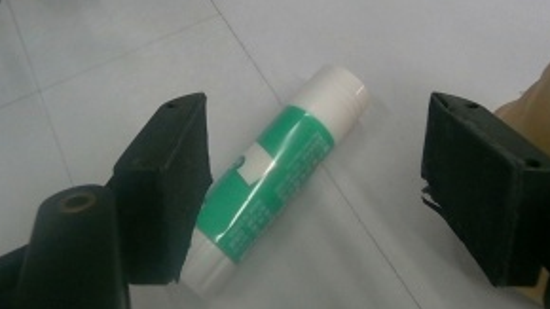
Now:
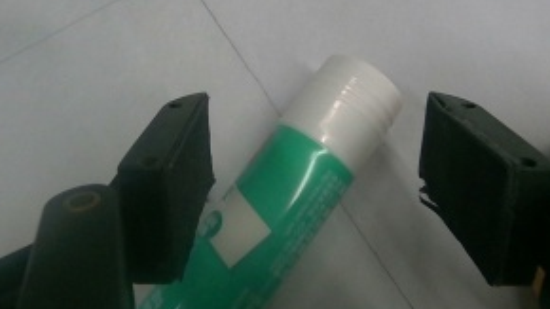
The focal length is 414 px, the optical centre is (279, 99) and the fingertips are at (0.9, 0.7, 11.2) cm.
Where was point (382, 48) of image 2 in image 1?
[360, 70]
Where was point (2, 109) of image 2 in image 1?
[92, 98]
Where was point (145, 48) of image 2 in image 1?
[193, 64]
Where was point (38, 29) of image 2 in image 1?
[120, 48]
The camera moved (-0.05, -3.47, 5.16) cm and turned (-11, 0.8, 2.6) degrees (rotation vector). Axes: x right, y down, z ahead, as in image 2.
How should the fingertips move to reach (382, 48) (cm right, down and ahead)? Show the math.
In image 1: (360, 70)
Lens distortion: small
Corrected for the turn = (360, 70) rotated by (11, -0.8, -2.6) degrees = (353, -15)
Parallax in y = -15 − 48 = -63 px
Pixels from centre = -15 − 99 = -114 px
Depth = (focal length × move down − pixels from centre × move ahead) / parallax = (414 × (-3.47) − (-114) × 5.16) / (-63) = (-1436.58 − (-588.24)) / (-63) = -848.34 / (-63) = 13.5 cm
Right of the camera = (x − centre x) × depth / focal length = (382 − 279) × 13.5 / 414 = 3.4 cm
Down from the camera = (y − centre y) × depth / focal length = (48 − 99) × 13.5 / 414 = -1.7 cm
Offset = (right, down, depth) − fingertips = (3.4, -1.7, 13.5) − (0.9, 0.7, 11.2) = (2.5, -2.4, 2.3) cm
If I closed now, would that point be between the fingertips? no
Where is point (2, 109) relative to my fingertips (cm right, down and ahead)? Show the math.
In image 1: (92, 98)
Lens distortion: small
Corrected for the turn = (92, 98) rotated by (11, -0.8, -2.6) degrees = (80, 26)
Parallax in y = 26 − 109 = -83 px
Pixels from centre = 26 − 99 = -73 px
Depth = (focal length × move down − pixels from centre × move ahead) / parallax = (414 × (-3.47) − (-73) × 5.16) / (-83) = (-1436.58 − (-376.68)) / (-83) = -1059.9 / (-83) = 12.8 cm
Right of the camera = (x − centre x) × depth / focal length = (2 − 279) × 12.8 / 414 = -8.6 cm
Down from the camera = (y − centre y) × depth / focal length = (109 − 99) × 12.8 / 414 = 0.3 cm
Offset = (right, down, depth) − fingertips = (-8.6, 0.3, 12.8) − (0.9, 0.7, 11.2) = (-9.5, -0.4, 1.6) cm
If I closed now, would that point be between the fingertips? no
